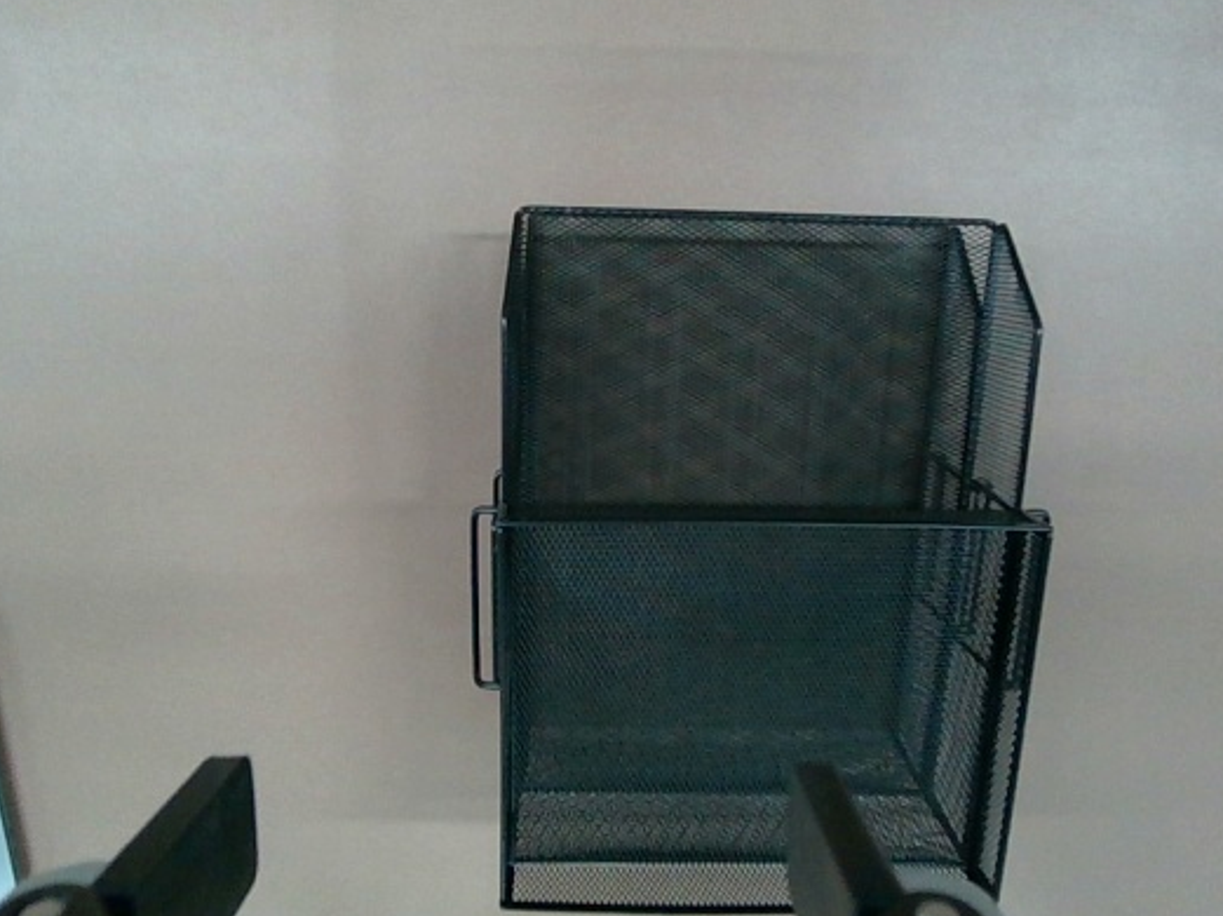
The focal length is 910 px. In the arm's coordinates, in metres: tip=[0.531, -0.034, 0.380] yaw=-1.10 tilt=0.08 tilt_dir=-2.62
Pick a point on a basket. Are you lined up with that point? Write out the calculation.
Basket: pixel (749, 569)
Going straight down, the gripper lands at: (562, 430)
Offset right in the picture ≈ 0.113 m
Offset up in the picture ≈ -0.089 m
Picture right, in the arm's axes = (cos(yaw), sin(yaw)) = (cos(-1.10), sin(-1.10)) = (0.454, -0.891)
Picture up, in the arm's axes = (-sin(yaw), cos(yaw)) = (0.891, 0.454)
Move = offset right × picture right + offset up × picture up = 0.113 × (0.454, -0.891) + (-0.089) × (0.891, 0.454) = (-0.028, -0.141) m
Goal = tip + move = (0.531, -0.034) + (-0.028, -0.141) = (0.503, -0.175) m
Distance to move = √((-0.028)² + (-0.141)²) = 0.144 m
Lined up (within 0.02 m)? 0.144 ≥ 0.02, so no
